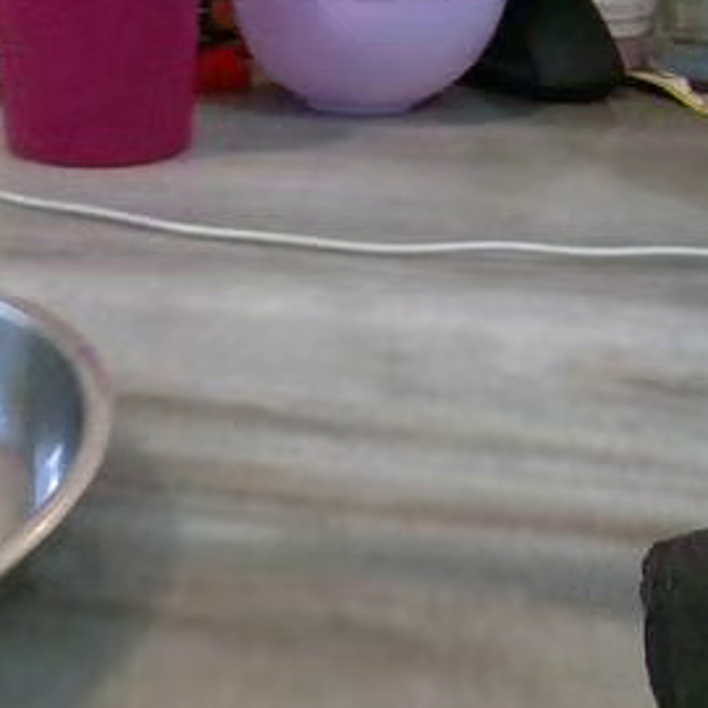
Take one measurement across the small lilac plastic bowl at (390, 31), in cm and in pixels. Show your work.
Actual span ~ 11.9 cm
Edges: (242, 31), (494, 31)
Span in the image = 494 - 242 = 252 px
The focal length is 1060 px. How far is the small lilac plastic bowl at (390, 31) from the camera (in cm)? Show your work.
Depth = focal length * actual span / span in the image = 1060 * 11.9 / 252 = 50.1 cm
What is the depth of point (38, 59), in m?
0.43
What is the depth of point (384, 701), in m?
0.18
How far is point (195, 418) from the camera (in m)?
0.26
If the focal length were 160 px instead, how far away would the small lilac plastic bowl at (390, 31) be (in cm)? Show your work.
Depth = focal length * actual span / span in the image = 160 * 11.9 / 252 = 7.6 cm
